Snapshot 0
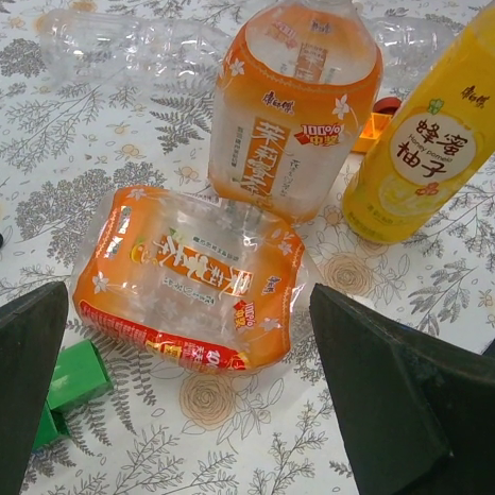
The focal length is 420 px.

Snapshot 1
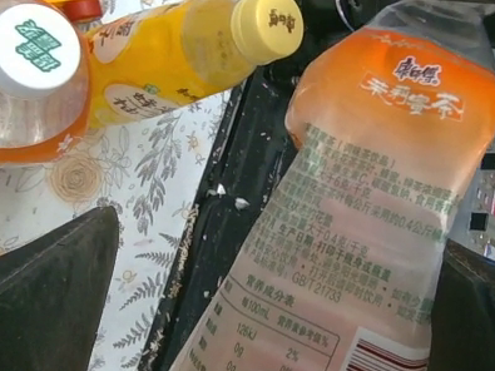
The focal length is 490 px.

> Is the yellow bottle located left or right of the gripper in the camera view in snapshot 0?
right
